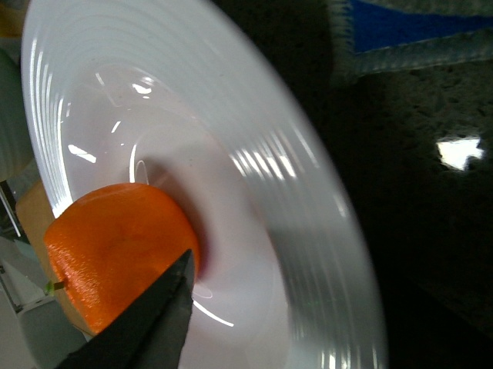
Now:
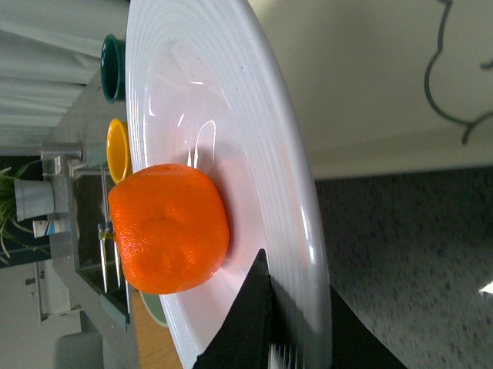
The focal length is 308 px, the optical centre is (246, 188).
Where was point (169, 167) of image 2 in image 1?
moved
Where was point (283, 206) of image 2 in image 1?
moved
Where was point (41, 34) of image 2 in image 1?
out of view
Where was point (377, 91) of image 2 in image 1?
out of view
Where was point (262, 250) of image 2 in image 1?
on the gripper
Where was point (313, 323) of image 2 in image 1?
on the gripper
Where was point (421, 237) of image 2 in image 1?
out of view
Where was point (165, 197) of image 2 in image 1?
moved
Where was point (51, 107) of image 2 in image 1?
out of view
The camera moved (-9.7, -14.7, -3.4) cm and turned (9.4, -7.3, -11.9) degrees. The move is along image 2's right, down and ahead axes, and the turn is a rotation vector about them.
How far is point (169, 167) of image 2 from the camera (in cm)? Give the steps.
In image 1: it moved, so can't triangulate
Estimated depth ≈ 16.1 cm
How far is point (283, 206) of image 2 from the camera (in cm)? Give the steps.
In image 1: it moved, so can't triangulate
Estimated depth ≈ 6.7 cm
